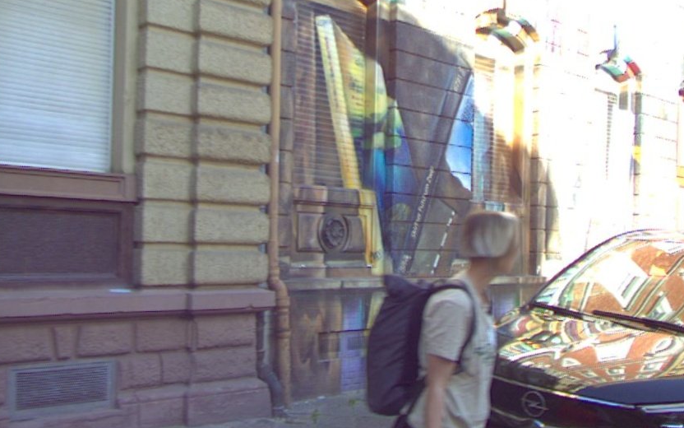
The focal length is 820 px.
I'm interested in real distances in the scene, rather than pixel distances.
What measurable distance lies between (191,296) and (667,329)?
3.20 metres

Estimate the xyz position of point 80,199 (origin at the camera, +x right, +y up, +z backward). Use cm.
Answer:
(-184, 10, -558)

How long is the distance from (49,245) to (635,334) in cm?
371

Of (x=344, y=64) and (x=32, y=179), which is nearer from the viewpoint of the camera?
(x=32, y=179)

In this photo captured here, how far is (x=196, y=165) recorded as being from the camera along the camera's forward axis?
605 cm

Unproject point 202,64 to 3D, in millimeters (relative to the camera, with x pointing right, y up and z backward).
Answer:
(-1049, 1070, -6071)

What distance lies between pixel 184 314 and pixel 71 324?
92 centimetres

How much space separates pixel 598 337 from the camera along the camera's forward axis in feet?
13.6

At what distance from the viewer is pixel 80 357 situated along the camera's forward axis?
17.8ft

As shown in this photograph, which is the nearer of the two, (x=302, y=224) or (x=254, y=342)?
(x=254, y=342)

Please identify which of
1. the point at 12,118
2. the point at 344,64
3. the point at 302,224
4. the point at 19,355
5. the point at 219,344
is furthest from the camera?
the point at 344,64

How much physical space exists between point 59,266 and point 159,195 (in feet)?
2.87

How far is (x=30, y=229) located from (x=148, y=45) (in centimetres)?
153

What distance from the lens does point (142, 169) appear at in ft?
19.0

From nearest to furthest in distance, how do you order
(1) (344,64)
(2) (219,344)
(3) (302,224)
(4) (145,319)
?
(4) (145,319) → (2) (219,344) → (3) (302,224) → (1) (344,64)

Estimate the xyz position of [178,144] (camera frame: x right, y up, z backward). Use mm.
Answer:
(-1221, 493, -6000)

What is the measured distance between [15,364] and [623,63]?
30.6ft

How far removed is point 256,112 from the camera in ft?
21.2

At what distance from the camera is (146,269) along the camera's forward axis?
228 inches

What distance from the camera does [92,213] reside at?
5688 mm

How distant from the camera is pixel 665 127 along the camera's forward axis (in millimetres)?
12171

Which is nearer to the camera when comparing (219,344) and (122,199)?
(122,199)

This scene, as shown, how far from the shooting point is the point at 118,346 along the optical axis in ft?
18.4
